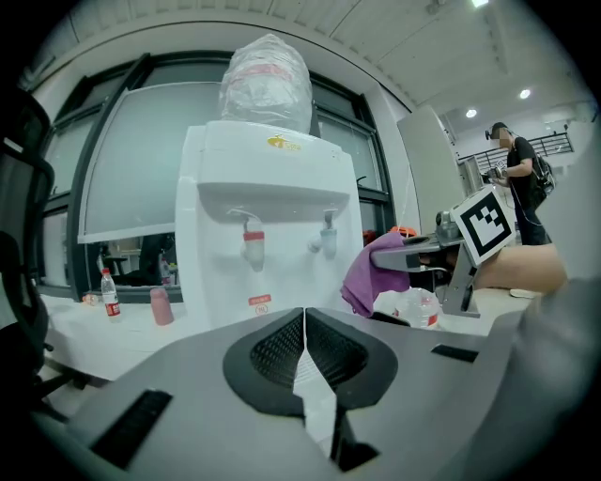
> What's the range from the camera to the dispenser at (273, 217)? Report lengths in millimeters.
It's about 217 mm away.
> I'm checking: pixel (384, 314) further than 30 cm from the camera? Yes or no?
yes
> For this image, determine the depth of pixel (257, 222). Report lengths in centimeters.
Roughly 15.9 cm from the viewpoint.
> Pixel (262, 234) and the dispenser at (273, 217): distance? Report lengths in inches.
Just about 2.5 in.
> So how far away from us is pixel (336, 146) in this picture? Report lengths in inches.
Close to 9.4 in.
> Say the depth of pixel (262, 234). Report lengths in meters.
Close to 0.160 m.
